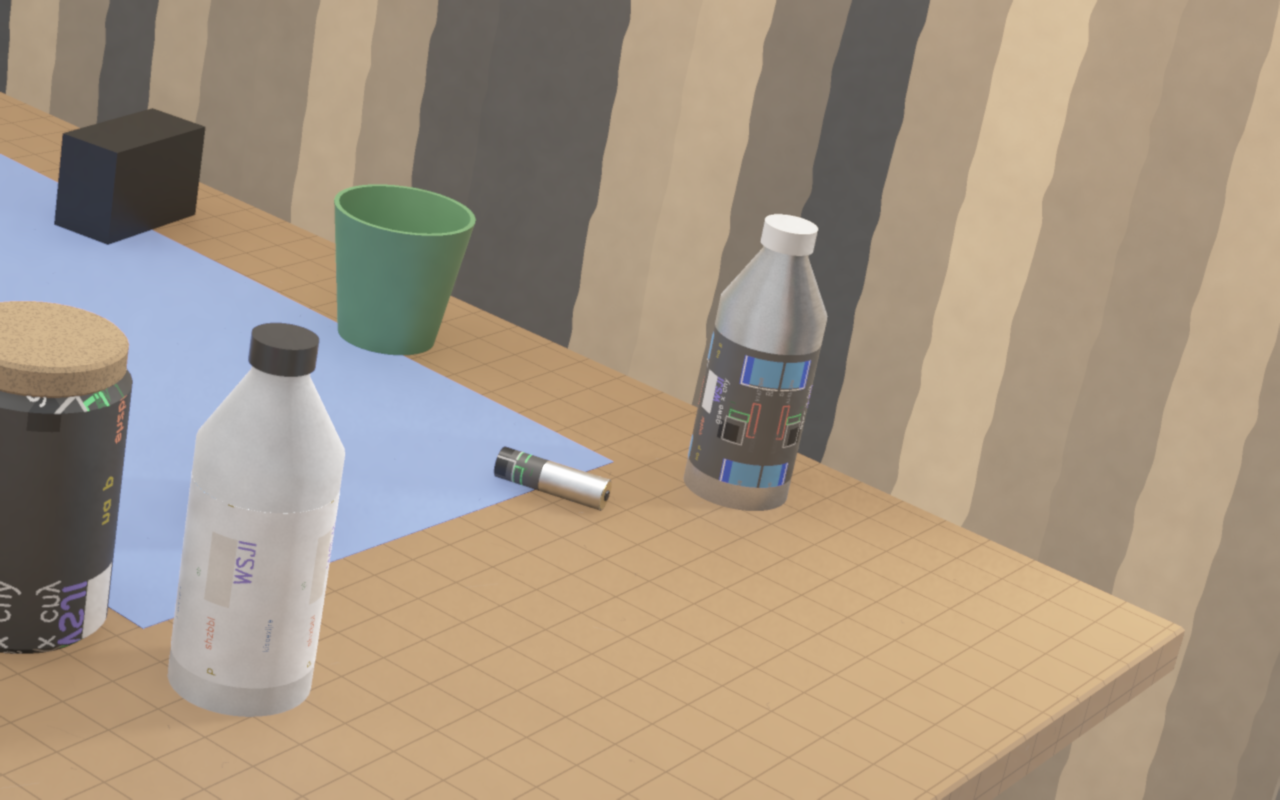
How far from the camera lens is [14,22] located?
7.335 feet

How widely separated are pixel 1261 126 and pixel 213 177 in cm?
93.5

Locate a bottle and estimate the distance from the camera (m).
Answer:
[759,374], 1.410 m

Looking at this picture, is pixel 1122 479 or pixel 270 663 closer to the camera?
pixel 270 663

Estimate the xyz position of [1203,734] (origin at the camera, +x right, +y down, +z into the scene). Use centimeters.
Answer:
(37.9, 22.5, 169.0)

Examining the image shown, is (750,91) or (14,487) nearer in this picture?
(14,487)

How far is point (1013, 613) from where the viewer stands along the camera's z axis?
138.2 cm

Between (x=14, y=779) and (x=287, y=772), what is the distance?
0.118 metres

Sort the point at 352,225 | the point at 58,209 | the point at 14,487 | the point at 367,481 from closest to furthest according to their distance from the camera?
1. the point at 14,487
2. the point at 367,481
3. the point at 352,225
4. the point at 58,209

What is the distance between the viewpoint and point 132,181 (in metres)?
1.644

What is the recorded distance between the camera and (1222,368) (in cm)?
162.5

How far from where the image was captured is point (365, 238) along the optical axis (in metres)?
1.521

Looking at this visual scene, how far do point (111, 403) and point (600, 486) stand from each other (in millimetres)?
351

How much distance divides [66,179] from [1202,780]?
33.74 inches

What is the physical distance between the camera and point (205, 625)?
112.7 centimetres

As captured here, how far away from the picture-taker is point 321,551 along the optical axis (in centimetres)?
112.9

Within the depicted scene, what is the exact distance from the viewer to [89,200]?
164.0cm

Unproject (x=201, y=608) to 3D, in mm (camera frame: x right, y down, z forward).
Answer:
(-196, 93, 1126)
